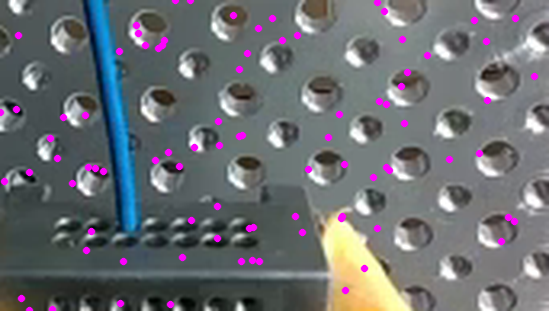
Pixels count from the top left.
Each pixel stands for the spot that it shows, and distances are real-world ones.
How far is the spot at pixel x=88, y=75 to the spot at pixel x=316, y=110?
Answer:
5.7 cm or so.
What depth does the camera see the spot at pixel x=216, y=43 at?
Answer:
Somewhere near 23.2 cm.
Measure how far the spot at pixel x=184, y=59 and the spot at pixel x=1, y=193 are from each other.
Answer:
The distance is about 6.3 cm.
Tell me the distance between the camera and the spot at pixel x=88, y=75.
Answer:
Its depth is about 23.7 cm.
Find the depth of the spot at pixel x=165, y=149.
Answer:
It's about 24.5 cm away.
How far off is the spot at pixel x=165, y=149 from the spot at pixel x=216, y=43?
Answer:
3.2 cm
